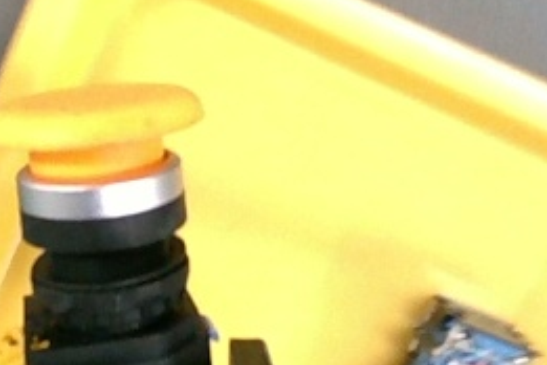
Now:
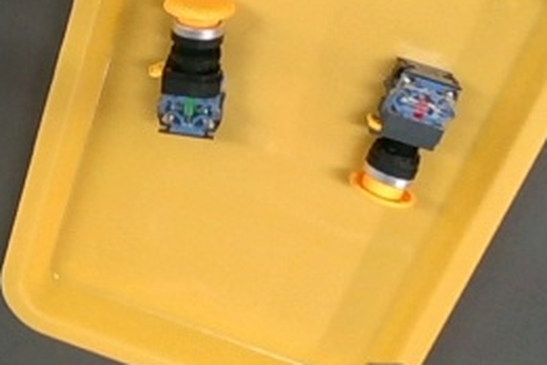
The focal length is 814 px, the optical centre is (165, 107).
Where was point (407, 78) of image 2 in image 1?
[460, 333]
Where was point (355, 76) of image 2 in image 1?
[372, 316]
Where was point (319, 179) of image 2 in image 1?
out of view
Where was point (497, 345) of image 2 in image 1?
out of view
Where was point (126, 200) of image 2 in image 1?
out of view
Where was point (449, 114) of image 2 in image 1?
out of view
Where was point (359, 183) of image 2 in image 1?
out of view
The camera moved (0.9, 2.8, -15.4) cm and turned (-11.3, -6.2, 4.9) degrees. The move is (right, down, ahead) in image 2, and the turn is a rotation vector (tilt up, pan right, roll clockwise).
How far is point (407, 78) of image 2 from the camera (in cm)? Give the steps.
Same point in image 1: (460, 333)
Lens distortion: small
Corrected for the turn = (460, 333) rotated by (11.3, 6.2, -4.9) degrees = (565, 144)
Shift in x = 565 − 407 = 158 px
Pixels from centre = 565 − 165 = 400 px
Depth = (focal length × move right − pixels from centre × move ahead) / shift = (814 × 0.9 − 400 × (-15.4)) / 158 = (732.6 − (-6160)) / 158 = 6892.6 / 158 = 43.6 cm
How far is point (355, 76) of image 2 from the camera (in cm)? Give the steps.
Same point in image 1: (372, 316)
Lens distortion: small
Corrected for the turn = (372, 316) rotated by (11.3, 6.2, -4.9) degrees = (472, 133)
Shift in x = 472 − 355 = 117 px
Pixels from centre = 472 − 165 = 307 px
Depth = (focal length × move right − pixels from centre × move ahead) / shift = (814 × 0.9 − 307 × (-15.4)) / 117 = (732.6 − (-4727.8)) / 117 = 5460.4 / 117 = 46.7 cm
